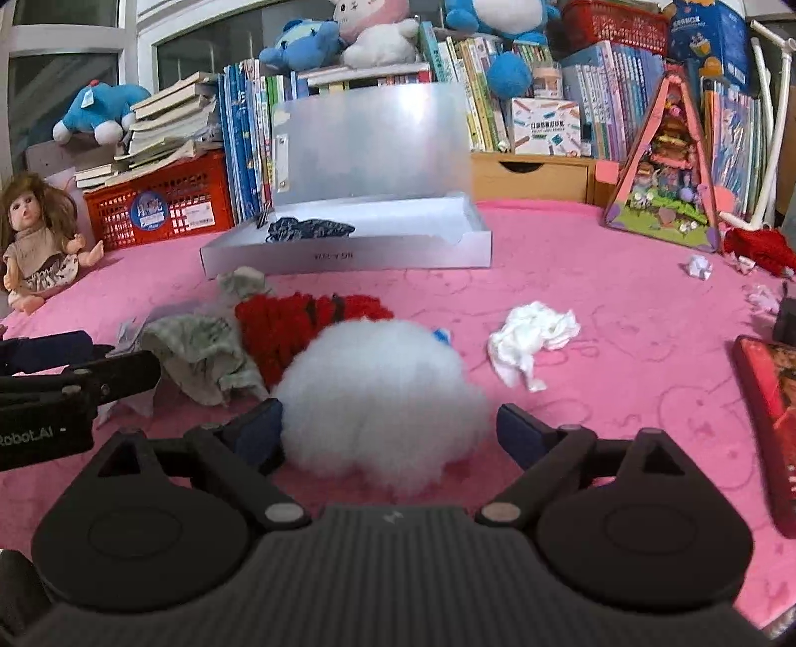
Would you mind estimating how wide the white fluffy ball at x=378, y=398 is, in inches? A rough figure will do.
3 inches
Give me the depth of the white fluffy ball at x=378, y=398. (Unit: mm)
138 millimetres
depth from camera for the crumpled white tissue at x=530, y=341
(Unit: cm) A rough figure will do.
20 centimetres
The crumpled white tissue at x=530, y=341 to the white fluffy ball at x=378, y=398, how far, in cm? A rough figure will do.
10 centimetres
